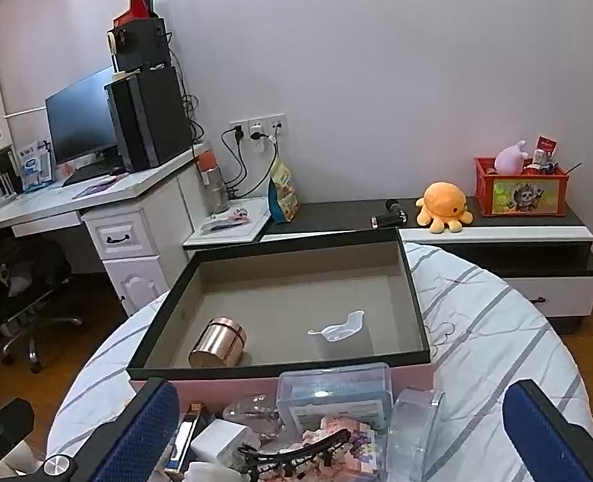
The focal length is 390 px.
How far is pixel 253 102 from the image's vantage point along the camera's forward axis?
1.517m

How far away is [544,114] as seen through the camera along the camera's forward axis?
1.219m

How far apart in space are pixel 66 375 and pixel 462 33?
7.176ft

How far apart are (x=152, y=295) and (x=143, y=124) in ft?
2.073

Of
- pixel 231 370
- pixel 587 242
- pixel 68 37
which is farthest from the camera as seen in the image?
pixel 68 37

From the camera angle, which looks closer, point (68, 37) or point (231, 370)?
point (231, 370)

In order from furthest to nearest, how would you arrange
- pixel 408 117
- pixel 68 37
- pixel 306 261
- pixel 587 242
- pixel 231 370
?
pixel 68 37, pixel 408 117, pixel 587 242, pixel 306 261, pixel 231 370

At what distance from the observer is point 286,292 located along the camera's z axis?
495 mm

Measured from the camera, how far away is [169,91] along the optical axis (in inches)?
55.46

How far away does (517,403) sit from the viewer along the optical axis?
0.087 metres

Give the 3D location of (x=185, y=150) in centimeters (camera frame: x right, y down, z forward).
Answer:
(-45.9, -37.6, 152.7)

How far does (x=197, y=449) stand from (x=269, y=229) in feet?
3.926

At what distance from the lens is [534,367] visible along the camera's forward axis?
0.299m

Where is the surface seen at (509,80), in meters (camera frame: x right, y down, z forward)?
(0.775, -0.625, 1.210)

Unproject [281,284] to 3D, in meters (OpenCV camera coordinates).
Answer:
(-0.021, 0.057, 0.515)

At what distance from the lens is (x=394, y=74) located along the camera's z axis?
1330mm

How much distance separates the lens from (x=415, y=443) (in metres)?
0.265

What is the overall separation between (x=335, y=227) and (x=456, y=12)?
93.0 centimetres

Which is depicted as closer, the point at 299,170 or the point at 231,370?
the point at 231,370

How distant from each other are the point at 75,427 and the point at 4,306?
5.296 feet

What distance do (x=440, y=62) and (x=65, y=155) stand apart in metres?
1.746

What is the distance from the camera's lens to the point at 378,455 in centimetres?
25.5

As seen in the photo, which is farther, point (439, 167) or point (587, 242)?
point (439, 167)
